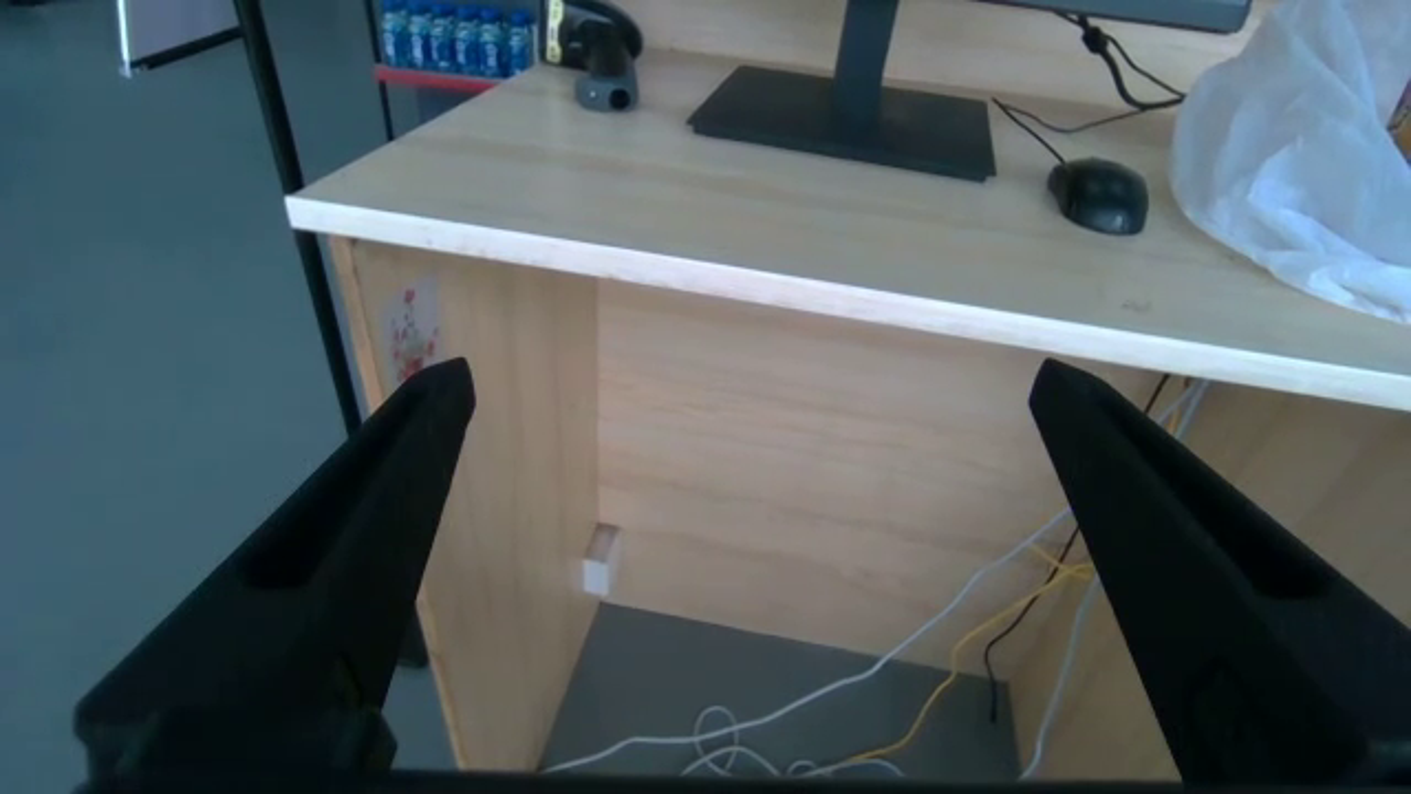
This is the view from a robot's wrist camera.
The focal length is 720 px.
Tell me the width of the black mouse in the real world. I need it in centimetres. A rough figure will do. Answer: about 6 centimetres
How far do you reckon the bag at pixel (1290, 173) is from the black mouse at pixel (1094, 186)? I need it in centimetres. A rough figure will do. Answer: about 10 centimetres
